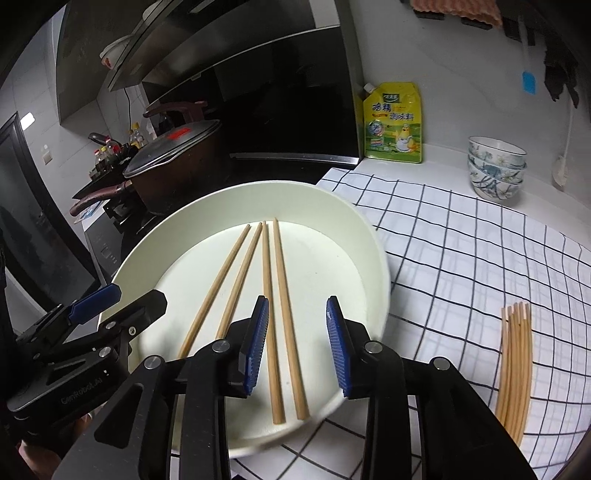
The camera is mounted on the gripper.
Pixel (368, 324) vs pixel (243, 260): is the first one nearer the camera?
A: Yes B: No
A
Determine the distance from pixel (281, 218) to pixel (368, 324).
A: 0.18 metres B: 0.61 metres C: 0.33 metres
A
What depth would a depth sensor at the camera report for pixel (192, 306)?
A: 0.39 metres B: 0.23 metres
B
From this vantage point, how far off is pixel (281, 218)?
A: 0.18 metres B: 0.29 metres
B
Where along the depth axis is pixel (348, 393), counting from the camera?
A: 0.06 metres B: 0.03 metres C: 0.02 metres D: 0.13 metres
A
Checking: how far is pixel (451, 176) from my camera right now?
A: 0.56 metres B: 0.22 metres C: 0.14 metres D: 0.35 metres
D
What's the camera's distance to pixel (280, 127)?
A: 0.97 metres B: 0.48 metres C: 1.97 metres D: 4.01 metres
B
